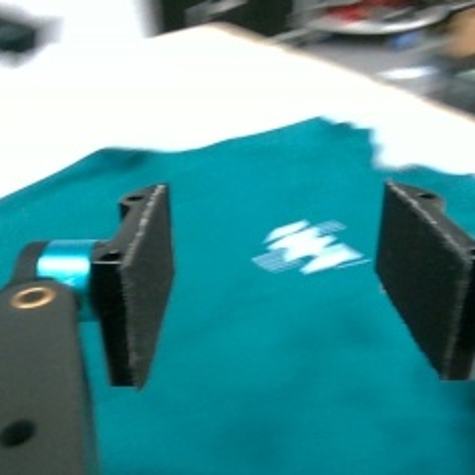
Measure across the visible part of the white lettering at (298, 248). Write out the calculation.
True size ≈ 6.7 cm
Opposite edges: (252, 258), (340, 240)
Apparent size = √((340 - 252)² + (258 - 240)²) = 90 px
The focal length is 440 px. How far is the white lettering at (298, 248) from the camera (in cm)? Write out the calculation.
Distance = focal length · true size / apparent size = 440 · 6.7 / 90 = 32.8 cm
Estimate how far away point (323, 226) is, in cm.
32.9
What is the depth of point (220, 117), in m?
0.470
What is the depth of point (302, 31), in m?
2.556
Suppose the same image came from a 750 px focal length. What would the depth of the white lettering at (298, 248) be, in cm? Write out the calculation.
Distance = focal length · true size / apparent size = 750 · 6.7 / 90 = 55.8 cm
